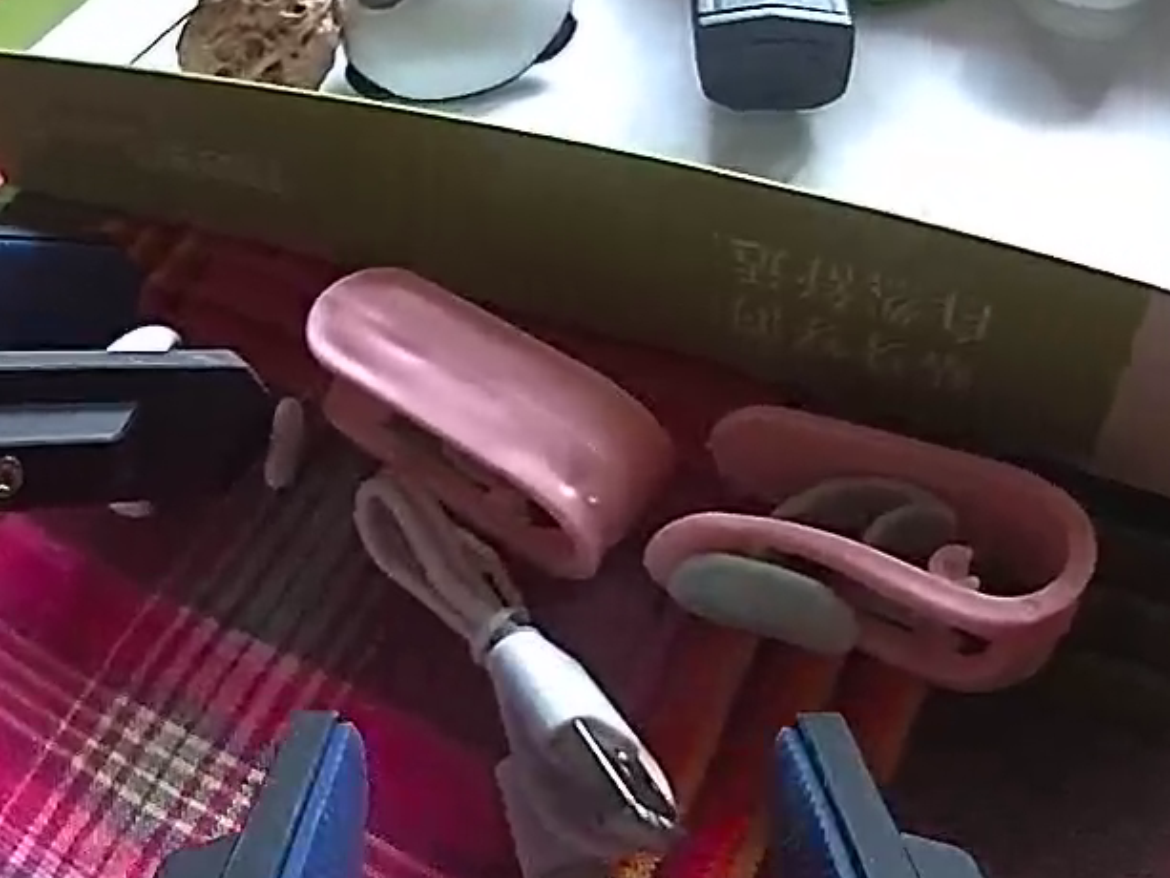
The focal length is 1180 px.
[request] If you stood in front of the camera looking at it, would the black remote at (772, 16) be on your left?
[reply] yes
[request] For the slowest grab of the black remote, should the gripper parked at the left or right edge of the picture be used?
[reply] left
